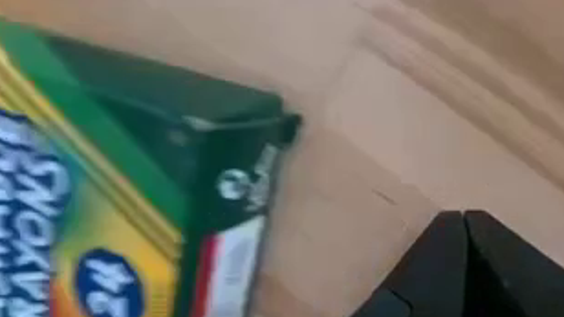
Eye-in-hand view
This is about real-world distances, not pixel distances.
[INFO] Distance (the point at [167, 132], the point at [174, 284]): 3 centimetres.
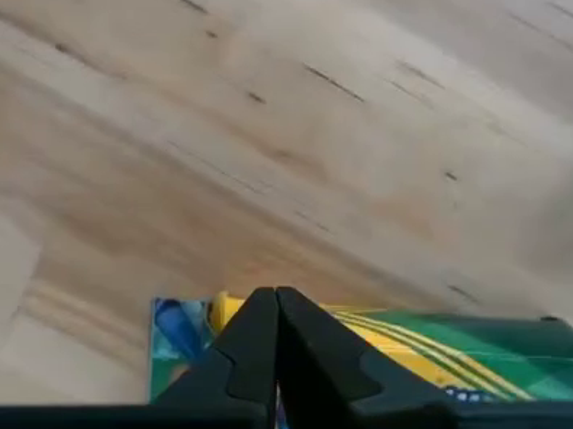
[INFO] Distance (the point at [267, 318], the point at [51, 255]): 7 centimetres.
